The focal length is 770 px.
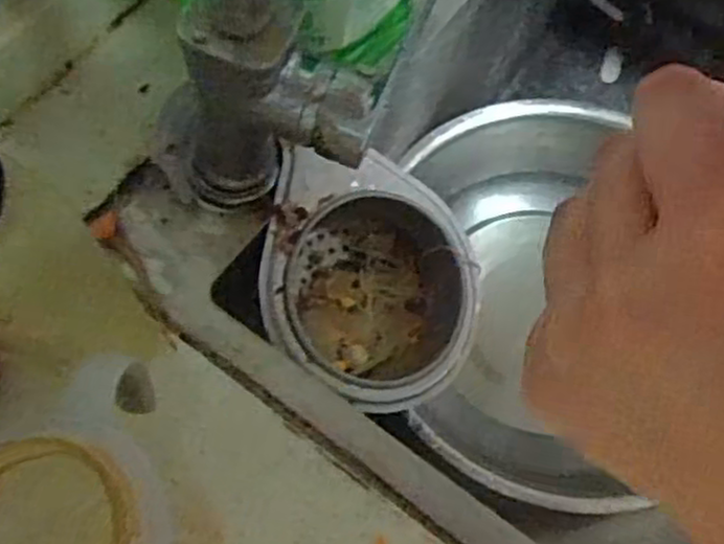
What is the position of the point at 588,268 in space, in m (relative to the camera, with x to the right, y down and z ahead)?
(0.048, -0.001, 0.163)

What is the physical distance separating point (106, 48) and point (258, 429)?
0.233 metres

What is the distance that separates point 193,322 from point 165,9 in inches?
7.74

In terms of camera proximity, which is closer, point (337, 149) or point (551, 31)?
point (337, 149)

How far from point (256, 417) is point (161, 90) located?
0.643 feet

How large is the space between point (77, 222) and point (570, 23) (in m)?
0.505

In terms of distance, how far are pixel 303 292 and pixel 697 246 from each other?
0.330m

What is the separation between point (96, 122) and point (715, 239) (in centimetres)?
35.2

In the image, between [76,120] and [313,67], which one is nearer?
[313,67]

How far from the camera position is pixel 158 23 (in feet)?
1.477

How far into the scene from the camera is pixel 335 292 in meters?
0.466

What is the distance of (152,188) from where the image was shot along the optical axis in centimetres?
40.5

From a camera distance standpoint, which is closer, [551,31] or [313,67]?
[313,67]

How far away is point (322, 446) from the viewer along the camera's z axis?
0.361 meters

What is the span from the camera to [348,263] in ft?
1.568

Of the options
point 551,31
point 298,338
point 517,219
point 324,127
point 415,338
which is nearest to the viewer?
point 324,127

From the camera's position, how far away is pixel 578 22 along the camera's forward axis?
27.90 inches

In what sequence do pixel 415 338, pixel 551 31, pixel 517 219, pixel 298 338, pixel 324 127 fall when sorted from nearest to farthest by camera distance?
1. pixel 324 127
2. pixel 298 338
3. pixel 415 338
4. pixel 517 219
5. pixel 551 31

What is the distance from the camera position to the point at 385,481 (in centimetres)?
35.7

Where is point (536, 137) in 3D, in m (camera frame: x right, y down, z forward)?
(0.136, -0.105, 0.600)

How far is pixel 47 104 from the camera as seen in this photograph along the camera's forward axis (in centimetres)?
41.8

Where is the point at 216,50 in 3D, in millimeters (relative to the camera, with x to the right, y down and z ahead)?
(-58, -88, 307)

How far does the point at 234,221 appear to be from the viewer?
405 millimetres
